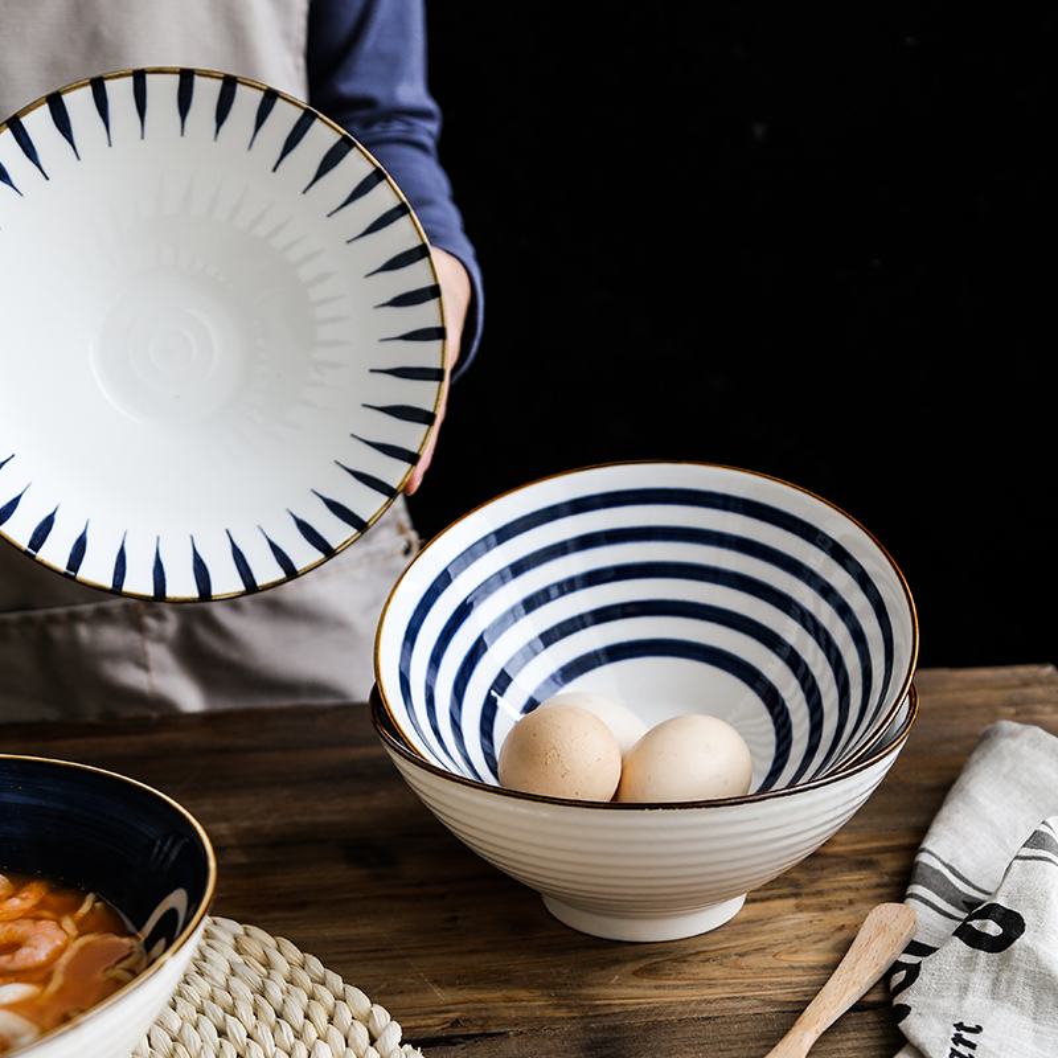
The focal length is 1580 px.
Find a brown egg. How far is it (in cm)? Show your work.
Position in the image: (687, 762)
Endpoints: (622, 773), (749, 753)
Span in pixels = √((749 − 622)² + (773 − 753)²) = 129 px
Actual span ≈ 5.4 cm
Distance = focal length × actual span / span in pixels = 1580 × 5.4 / 129 = 66.1 cm
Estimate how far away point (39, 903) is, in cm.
60.1
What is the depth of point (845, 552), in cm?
73.0
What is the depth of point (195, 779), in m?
0.790
